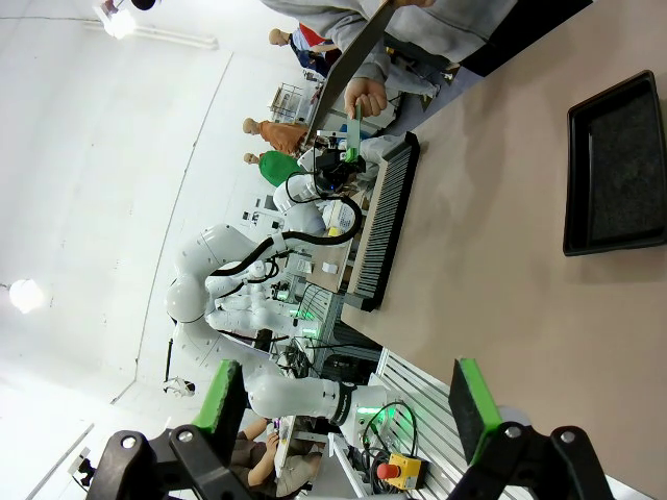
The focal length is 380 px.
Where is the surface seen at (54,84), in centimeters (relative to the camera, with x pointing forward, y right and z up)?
(433.1, -454.2, 281.5)

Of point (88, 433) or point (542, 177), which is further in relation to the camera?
point (88, 433)

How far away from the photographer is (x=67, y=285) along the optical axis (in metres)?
4.640

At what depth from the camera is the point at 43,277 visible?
4470 millimetres

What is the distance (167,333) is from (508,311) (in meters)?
5.666

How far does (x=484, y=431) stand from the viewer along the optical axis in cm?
9.7

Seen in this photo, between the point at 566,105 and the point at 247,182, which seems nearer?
the point at 566,105

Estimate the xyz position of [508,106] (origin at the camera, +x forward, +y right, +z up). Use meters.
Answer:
(0.576, 0.303, 0.269)

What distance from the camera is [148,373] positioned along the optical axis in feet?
16.962

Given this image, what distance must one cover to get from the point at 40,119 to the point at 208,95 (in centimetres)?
289.2

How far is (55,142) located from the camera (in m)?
4.448

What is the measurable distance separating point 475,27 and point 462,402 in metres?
0.823

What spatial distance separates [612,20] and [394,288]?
2.345 ft

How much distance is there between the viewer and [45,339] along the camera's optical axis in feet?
14.696

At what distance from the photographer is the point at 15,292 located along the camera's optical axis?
2676 millimetres

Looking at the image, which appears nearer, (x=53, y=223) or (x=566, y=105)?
(x=566, y=105)

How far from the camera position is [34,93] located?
4174 mm

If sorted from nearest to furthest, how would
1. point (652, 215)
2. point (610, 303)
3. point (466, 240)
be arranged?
1. point (652, 215)
2. point (610, 303)
3. point (466, 240)

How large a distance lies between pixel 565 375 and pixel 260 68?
20.981ft

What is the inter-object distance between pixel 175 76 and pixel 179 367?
4.488 metres

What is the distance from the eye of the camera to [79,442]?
2.894m

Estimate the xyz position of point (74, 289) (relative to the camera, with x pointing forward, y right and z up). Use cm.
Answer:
(469.0, -395.4, -45.0)

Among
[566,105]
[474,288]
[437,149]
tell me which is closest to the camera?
[566,105]
